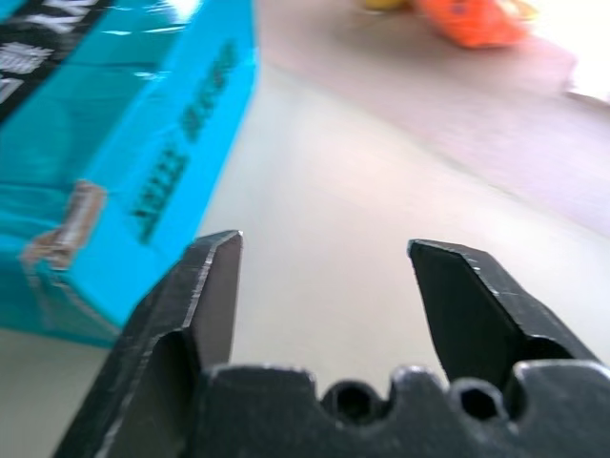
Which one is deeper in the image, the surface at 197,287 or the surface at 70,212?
the surface at 70,212

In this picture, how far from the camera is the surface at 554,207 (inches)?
8.0 inches

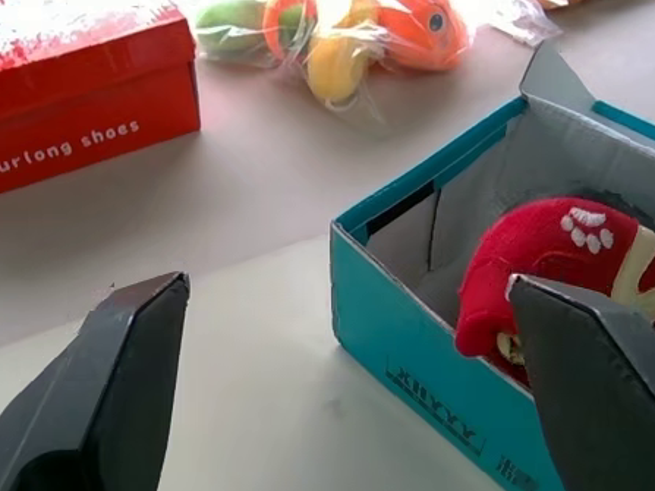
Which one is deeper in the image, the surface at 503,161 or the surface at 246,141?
the surface at 246,141

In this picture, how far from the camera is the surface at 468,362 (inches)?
8.0 inches

